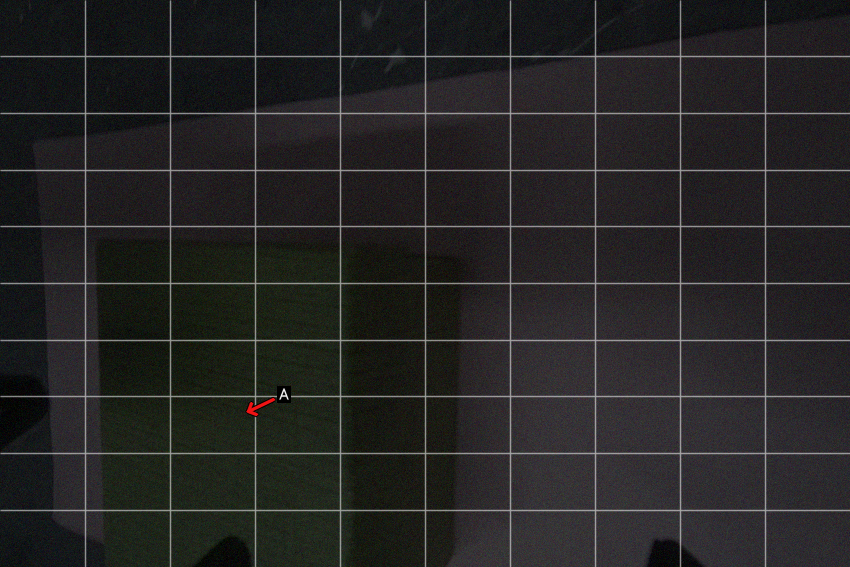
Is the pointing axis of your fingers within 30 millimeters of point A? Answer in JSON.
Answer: {"result": false}
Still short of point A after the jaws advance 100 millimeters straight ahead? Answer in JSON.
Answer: {"result": false}
